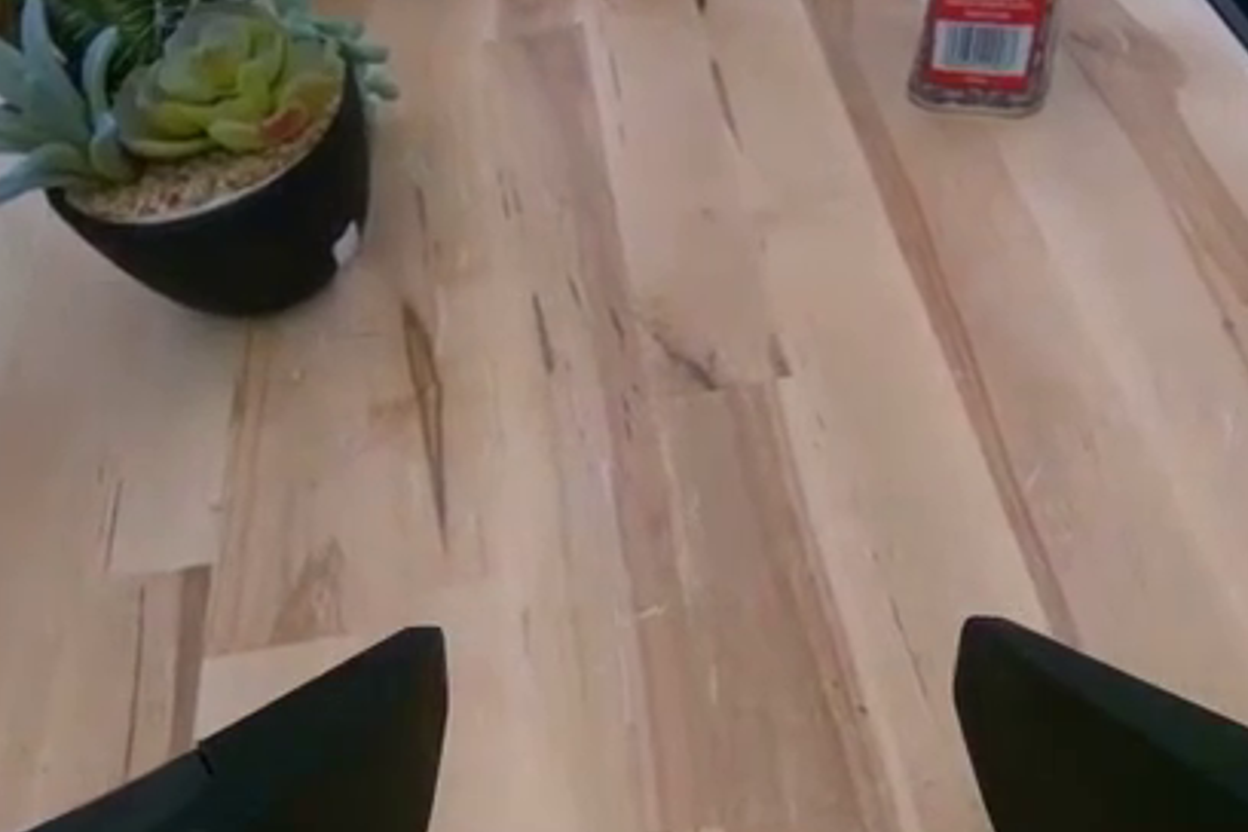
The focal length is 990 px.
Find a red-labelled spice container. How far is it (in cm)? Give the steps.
Location: (983, 68)
Endpoints: (926, 14), (1053, 34)
Apparent size = sqrt((1053 - 926)**2 + (34 - 14)**2) = 129 px
Actual size ~ 4.1 cm
Distance from the camera = focal length * actual size / apparent size = 990 * 4.1 / 129 = 31.5 cm
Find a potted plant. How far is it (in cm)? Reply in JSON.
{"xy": [188, 93], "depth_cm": 28.5}
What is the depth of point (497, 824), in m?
0.238
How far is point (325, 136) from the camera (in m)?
0.295
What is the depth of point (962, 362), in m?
0.293
